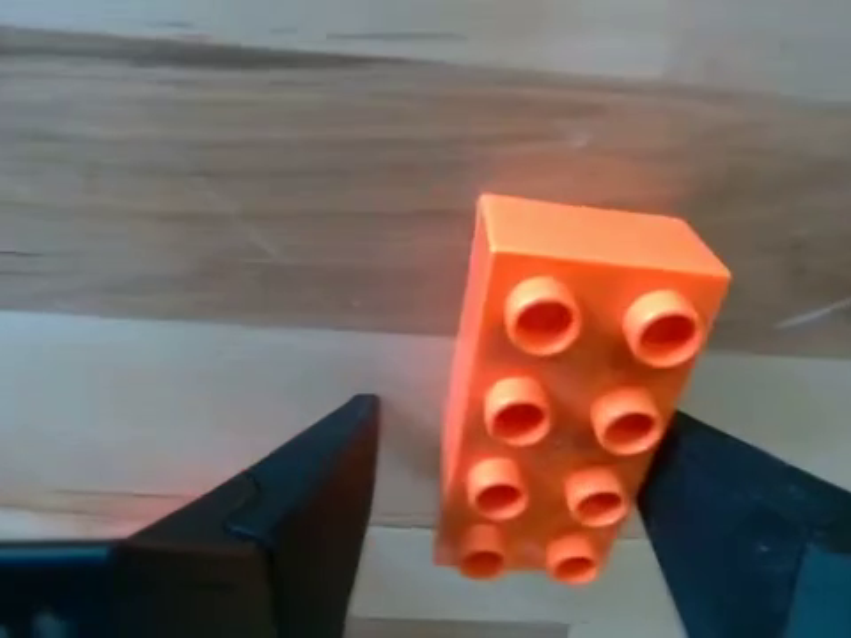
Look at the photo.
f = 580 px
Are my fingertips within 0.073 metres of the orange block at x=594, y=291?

Yes.

